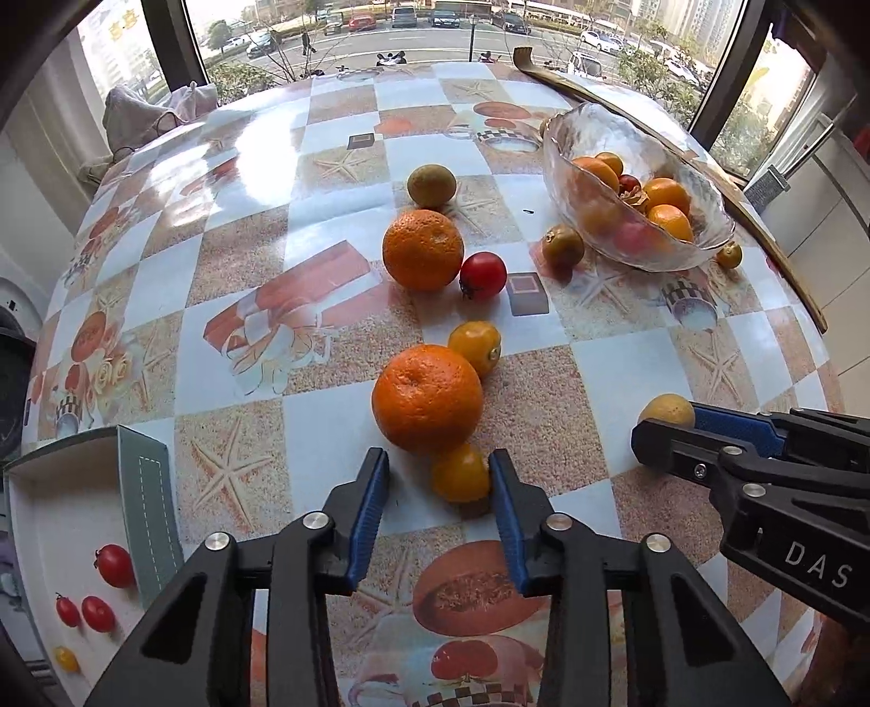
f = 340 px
### Range to the greenish fruit at pixel (432,184)?
Options: 256 mm | 160 mm
160 mm

### Not the length, the width: how wide is the small yellow tomato at pixel (461,473)?
Options: 10 mm | 2 mm | 5 mm | 21 mm
21 mm

### Need the closer of the small yellow tomato at pixel (461,473) and the brown-green tomato at pixel (563,245) to the camera.
Options: the brown-green tomato | the small yellow tomato
the small yellow tomato

### Please compare the red tomato at pixel (483,274) and the large orange at pixel (427,398) and say which is nearer to the camera.
Options: the large orange | the red tomato
the large orange

